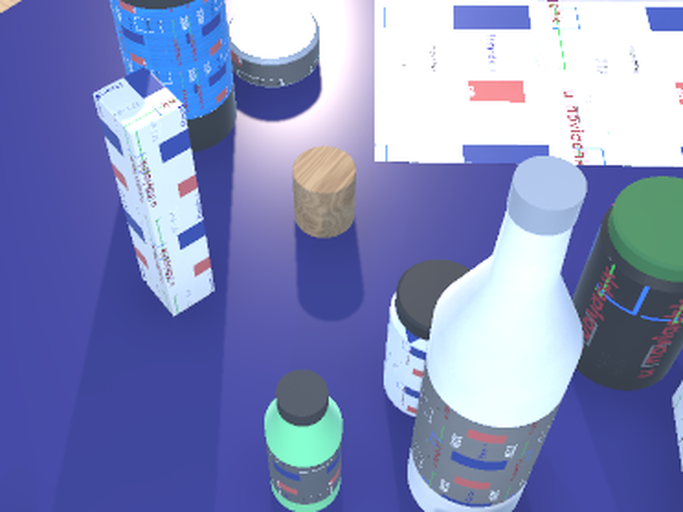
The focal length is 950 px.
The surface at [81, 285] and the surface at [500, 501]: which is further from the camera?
surface at [81, 285]
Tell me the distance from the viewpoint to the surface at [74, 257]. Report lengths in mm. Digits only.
746
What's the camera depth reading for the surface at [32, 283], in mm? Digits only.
731
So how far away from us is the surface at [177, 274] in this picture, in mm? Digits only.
681
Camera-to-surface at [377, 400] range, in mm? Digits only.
677
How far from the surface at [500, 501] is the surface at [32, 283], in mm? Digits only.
388
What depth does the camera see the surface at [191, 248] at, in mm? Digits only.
672
